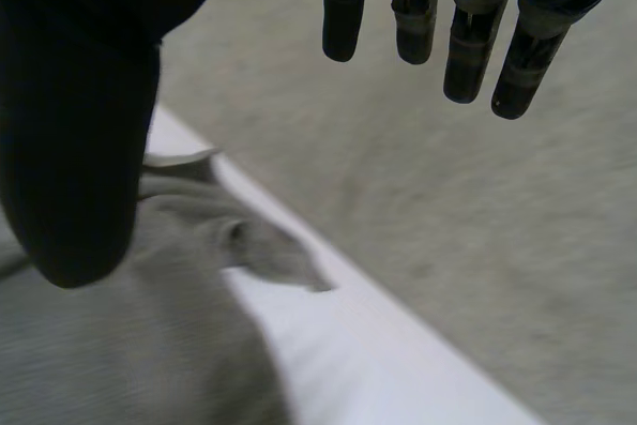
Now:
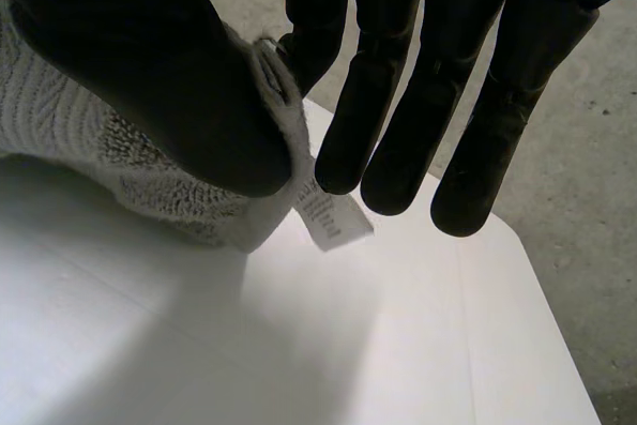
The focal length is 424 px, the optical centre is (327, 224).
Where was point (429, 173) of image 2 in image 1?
[537, 417]
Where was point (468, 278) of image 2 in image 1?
out of view
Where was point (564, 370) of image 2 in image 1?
out of view
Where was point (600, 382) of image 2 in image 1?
out of view
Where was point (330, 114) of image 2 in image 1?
[438, 338]
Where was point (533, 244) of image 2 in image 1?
out of view
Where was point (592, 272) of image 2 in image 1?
out of view
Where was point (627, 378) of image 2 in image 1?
out of view
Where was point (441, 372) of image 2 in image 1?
out of view
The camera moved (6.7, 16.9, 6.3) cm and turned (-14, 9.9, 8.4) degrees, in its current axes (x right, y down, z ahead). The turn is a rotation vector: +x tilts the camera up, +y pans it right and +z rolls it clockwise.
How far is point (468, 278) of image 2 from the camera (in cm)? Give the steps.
Same point in image 1: out of view, so can't triangulate
Depth by eye ≈ 40.4 cm
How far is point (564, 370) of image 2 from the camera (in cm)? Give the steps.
Same point in image 1: out of view, so can't triangulate
Depth by eye ≈ 36.8 cm
